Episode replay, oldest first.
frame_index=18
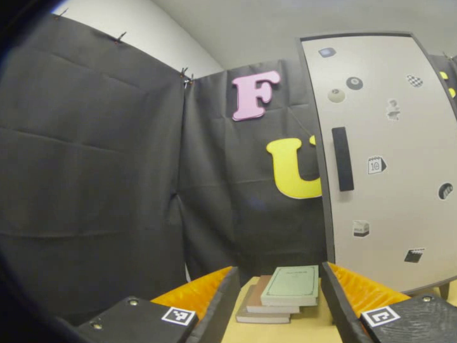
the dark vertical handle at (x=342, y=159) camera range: 37.7 cm.
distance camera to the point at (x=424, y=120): 27.4 cm.
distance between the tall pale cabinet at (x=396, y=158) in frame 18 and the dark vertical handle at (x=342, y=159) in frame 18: 12.5 cm.
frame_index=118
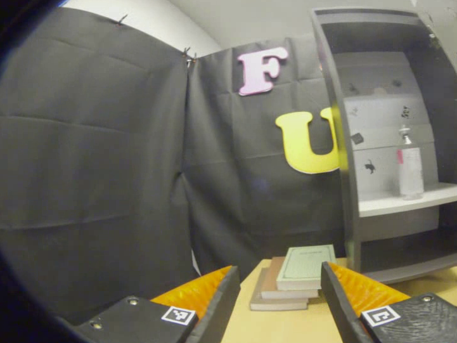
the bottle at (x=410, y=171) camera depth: 33.4 cm.
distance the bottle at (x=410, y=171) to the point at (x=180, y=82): 126.2 cm.
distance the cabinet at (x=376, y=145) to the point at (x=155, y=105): 103.4 cm.
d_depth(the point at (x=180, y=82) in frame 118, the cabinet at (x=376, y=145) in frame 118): 58.0 cm.
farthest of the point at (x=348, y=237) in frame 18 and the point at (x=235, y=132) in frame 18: The point at (x=235, y=132) in frame 18.
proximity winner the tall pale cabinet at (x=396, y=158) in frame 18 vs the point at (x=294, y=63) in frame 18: The tall pale cabinet at (x=396, y=158) in frame 18.
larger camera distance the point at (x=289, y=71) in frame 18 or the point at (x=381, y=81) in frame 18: The point at (x=289, y=71) in frame 18.
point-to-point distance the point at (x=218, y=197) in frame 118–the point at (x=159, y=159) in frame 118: 35.6 cm.
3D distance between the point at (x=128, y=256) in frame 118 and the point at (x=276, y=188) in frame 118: 73.8 cm.
